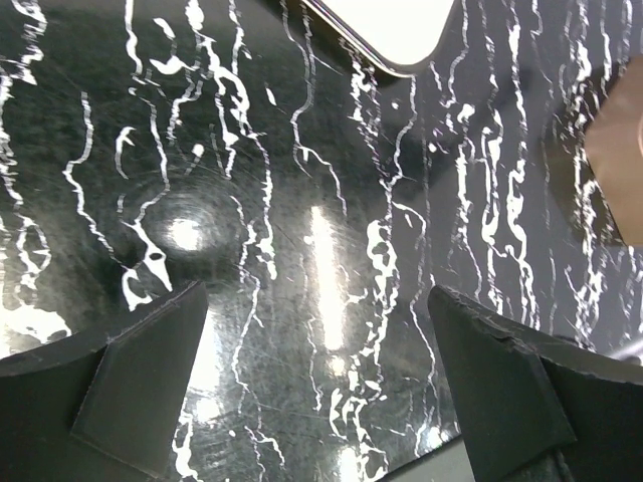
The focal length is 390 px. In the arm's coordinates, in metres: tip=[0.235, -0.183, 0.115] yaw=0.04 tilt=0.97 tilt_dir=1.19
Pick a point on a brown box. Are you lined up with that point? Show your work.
Brown box: pixel (615, 135)
Where the gripper would land if lowered straight down: (230, 272)
Offset right in the image ~ 0.410 m
Offset up in the image ~ 0.137 m
Image right, in the arm's axes = (cos(yaw), sin(yaw)) = (cos(0.04), sin(0.04)) = (0.999, 0.040)
Image up, in the arm's axes = (-sin(yaw), cos(yaw)) = (-0.040, 0.999)
Move = offset right * image right + offset up * image up = 0.410 * (0.999, 0.040) + 0.137 * (-0.040, 0.999) = (0.404, 0.153) m
Goal = tip + move = (0.235, -0.183) + (0.404, 0.153) = (0.639, -0.030) m
Distance to move = sqrt(0.404**2 + 0.153**2) = 0.432 m
Lined up (within 0.02 m)? 0.432 >= 0.02, so no
